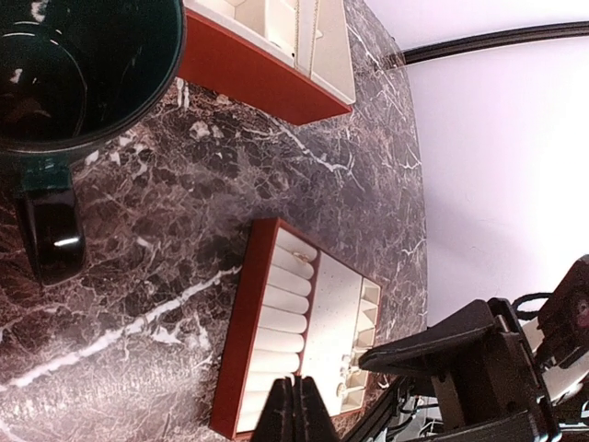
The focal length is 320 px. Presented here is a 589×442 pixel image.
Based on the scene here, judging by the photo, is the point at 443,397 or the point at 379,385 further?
the point at 379,385

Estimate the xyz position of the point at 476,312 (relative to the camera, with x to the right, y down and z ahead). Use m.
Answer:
(0.106, 0.050, 0.150)

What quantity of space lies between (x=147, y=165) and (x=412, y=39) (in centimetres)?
78.2

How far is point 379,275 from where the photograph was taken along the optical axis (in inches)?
16.65

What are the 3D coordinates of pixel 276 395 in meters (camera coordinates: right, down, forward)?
(-0.003, 0.048, 0.079)

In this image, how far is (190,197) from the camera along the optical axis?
0.616ft

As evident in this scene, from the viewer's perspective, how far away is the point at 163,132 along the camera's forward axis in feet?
0.57

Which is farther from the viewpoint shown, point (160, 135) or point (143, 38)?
point (160, 135)

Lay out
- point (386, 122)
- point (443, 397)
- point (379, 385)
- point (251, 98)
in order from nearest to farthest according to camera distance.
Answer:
point (443, 397)
point (251, 98)
point (379, 385)
point (386, 122)

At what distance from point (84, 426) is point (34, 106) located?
0.528 ft

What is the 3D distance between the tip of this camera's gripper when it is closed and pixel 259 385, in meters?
0.12

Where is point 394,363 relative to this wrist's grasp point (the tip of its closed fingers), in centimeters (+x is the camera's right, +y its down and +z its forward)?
(5.6, 2.3, 6.1)

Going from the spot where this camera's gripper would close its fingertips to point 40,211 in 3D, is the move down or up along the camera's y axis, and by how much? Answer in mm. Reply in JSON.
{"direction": "up", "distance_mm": 57}

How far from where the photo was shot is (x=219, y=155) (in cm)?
20.9

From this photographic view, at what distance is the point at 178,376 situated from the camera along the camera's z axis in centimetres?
16.9

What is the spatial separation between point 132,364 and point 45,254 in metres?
0.11

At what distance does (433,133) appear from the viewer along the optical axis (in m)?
0.73

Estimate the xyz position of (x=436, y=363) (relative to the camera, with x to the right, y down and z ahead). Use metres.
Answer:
(0.093, 0.088, 0.168)

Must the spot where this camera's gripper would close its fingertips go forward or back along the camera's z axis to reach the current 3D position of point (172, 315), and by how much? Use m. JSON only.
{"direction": "forward", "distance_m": 0.079}

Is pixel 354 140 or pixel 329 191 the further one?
pixel 354 140

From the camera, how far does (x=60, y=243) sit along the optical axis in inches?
2.72

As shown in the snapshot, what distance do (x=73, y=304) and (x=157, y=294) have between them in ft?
0.17

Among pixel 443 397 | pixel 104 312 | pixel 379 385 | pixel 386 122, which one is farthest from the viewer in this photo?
pixel 386 122

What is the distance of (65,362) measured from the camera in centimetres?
11.7

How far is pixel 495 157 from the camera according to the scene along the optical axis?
0.64m

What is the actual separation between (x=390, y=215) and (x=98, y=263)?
42.4cm

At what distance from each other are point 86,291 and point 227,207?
0.11 m
